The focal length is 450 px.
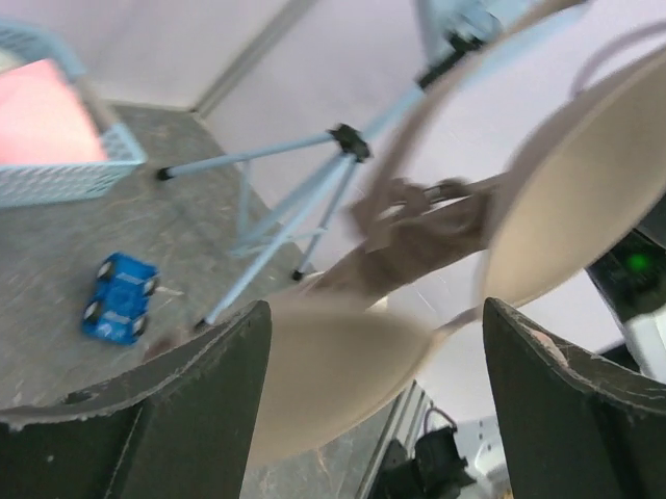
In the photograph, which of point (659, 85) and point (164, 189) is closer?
point (659, 85)

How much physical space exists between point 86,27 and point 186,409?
70.9 centimetres

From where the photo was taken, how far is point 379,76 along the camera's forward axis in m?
0.849

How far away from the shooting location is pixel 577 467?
73 millimetres

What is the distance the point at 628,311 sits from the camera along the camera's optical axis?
369mm

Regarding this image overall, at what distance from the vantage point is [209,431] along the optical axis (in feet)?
0.317

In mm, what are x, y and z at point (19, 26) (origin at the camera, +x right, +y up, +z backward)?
(-370, 265, -573)

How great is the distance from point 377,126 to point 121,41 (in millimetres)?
412

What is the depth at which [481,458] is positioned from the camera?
1.929 ft

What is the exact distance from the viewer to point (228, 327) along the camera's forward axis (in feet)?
0.380

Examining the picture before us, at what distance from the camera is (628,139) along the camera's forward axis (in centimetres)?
15.6

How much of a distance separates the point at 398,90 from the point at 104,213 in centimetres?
54.0

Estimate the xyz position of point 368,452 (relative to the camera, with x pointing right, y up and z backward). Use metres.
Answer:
(0.058, -0.321, -0.705)

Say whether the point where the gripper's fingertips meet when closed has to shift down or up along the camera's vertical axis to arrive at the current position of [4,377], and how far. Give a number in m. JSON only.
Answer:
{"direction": "down", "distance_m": 0.092}

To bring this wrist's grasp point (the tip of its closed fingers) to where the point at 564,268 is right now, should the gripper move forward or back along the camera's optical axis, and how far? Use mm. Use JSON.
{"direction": "forward", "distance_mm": 46}

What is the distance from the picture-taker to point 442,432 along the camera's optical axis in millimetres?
621

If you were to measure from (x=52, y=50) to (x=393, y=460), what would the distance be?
0.761 metres

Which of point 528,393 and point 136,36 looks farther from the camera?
point 136,36

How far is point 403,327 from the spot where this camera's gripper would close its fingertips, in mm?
54

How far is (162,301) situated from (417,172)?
509mm

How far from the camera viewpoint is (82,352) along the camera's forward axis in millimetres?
478

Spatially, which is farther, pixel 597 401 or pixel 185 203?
pixel 185 203

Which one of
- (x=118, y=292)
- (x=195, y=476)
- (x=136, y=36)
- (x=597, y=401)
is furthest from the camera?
(x=136, y=36)

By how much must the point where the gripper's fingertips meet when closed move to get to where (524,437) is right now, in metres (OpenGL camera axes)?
(0.030, -0.025, 0.049)

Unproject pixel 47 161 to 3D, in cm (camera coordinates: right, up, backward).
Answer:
(-31.7, 9.8, -53.6)

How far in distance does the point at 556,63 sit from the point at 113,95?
0.751 metres

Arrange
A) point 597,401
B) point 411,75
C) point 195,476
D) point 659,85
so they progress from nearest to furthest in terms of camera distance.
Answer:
point 597,401, point 195,476, point 659,85, point 411,75
